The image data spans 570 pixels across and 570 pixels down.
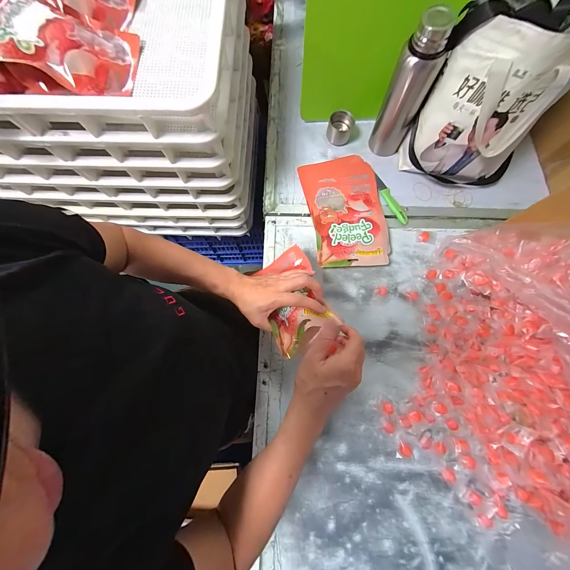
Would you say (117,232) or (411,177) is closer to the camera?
(117,232)

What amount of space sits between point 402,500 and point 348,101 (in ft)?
2.874

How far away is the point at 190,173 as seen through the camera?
524 millimetres

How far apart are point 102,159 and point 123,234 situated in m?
0.206

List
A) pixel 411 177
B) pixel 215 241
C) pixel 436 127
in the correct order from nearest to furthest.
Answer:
pixel 436 127, pixel 411 177, pixel 215 241

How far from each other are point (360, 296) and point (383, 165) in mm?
354

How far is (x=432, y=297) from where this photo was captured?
53.2 cm

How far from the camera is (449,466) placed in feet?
1.474

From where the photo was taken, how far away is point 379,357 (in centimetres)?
50.4

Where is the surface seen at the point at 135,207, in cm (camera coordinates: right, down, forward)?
(-39.4, -20.4, 64.1)

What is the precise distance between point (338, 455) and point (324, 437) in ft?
0.127

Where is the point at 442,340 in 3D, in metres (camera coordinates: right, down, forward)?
(0.317, 0.111, 0.487)

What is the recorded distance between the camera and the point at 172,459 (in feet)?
1.002

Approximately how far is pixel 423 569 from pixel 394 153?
85.0cm

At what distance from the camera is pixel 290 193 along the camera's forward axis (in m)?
0.610

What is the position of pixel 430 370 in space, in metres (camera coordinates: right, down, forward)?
(0.288, 0.169, 0.479)

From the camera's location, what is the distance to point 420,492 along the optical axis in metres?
0.444

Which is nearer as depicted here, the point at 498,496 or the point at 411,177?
the point at 498,496

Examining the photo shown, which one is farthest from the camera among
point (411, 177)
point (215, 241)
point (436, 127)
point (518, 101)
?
point (215, 241)

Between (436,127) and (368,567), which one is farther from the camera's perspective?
(436,127)

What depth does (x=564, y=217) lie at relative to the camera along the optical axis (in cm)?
42.7

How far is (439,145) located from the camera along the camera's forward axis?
51.3 centimetres

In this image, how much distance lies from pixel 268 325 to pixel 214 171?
1.144ft
